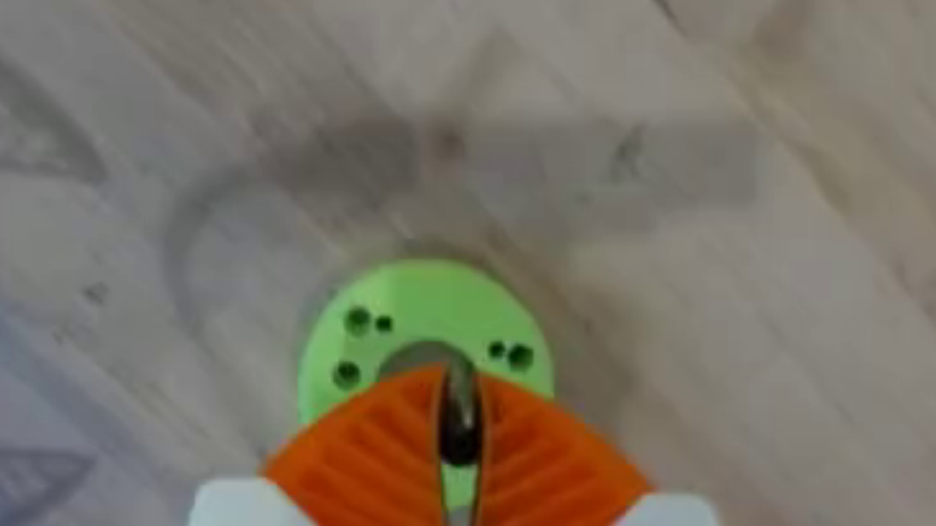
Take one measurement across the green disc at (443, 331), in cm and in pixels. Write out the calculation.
Real size ≈ 7.8 cm
Endpoints: (306, 347), (536, 321)
Apparent size = sqrt((536 - 306)^2 + (347 - 321)^2) = 231 px
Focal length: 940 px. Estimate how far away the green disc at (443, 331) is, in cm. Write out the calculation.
Depth = focal length * real size / apparent size = 940 * 7.8 / 231 = 31.7 cm
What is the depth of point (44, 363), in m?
0.331
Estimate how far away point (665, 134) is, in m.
0.326
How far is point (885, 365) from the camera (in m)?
0.353
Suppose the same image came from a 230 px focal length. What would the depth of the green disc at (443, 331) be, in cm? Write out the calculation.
Depth = focal length * real size / apparent size = 230 * 7.8 / 231 = 7.8 cm
